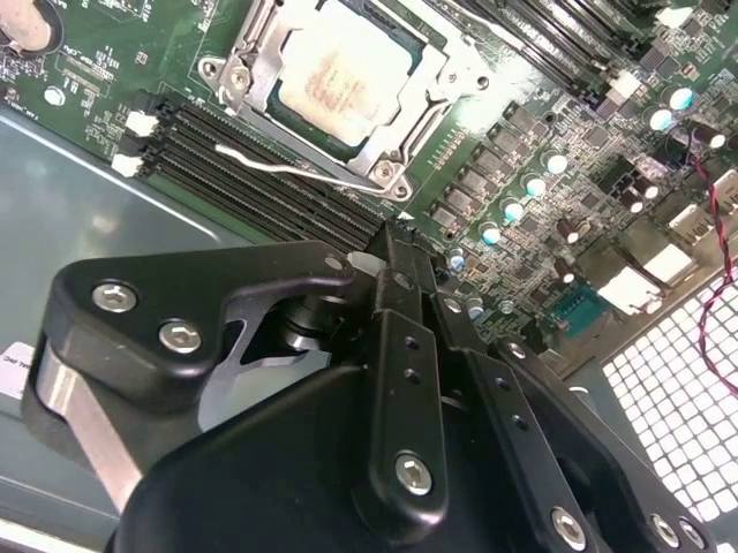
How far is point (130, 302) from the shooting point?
0.07 meters

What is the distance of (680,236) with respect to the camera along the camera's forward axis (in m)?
0.19

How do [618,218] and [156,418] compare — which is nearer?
[156,418]

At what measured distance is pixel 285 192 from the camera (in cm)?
20.9

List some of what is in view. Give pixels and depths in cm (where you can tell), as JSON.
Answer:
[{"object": "cpu", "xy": [340, 75], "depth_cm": 17.5}, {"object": "lever wire", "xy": [288, 168]}]

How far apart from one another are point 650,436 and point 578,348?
0.191 feet

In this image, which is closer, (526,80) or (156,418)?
(156,418)

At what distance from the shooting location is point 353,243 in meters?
0.22

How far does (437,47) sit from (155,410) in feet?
0.53

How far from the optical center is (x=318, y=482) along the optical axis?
63 mm

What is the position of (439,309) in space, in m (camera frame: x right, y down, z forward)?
(0.019, 0.009, 0.120)

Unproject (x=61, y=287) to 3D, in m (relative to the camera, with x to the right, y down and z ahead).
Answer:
(-0.045, 0.002, 0.067)

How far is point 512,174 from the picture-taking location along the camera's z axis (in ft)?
0.66

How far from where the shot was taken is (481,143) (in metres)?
0.19

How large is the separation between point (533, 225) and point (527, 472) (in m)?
0.16

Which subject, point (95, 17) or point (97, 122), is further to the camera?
point (97, 122)

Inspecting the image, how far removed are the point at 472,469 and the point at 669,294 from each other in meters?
0.17

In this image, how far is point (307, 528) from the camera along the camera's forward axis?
2.21 inches
